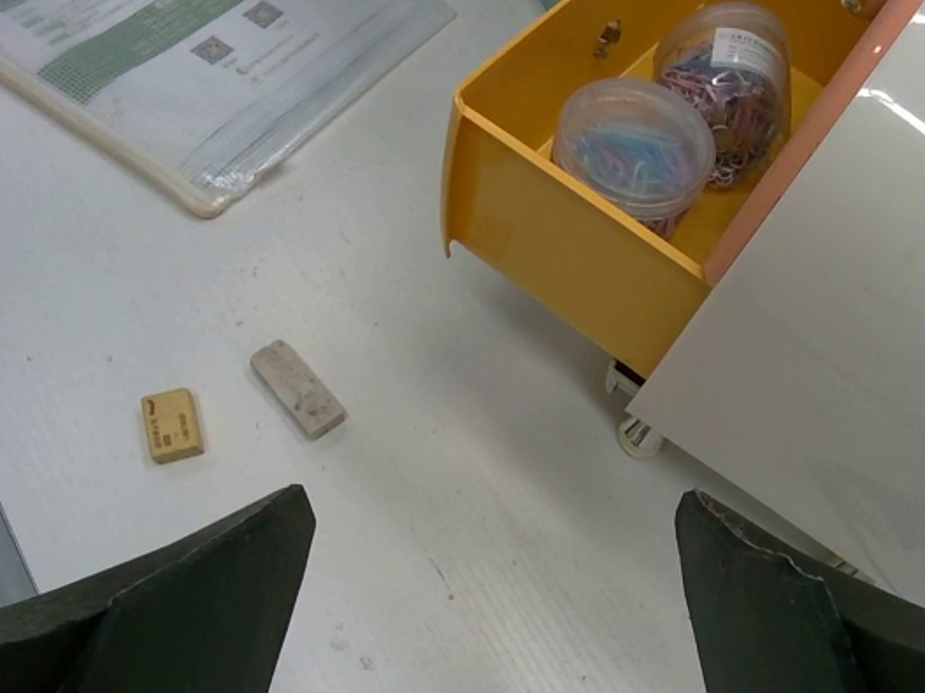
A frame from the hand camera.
the small yellow eraser @ [167, 411] width estimate: 2.4 cm
deeper object, the pulled-out yellow drawer vs the small yellow eraser @ [167, 411]: The small yellow eraser
the grey eraser @ [278, 364] width, estimated: 2.2 cm
the grey eraser @ [278, 364] depth (from camera): 35.2 cm
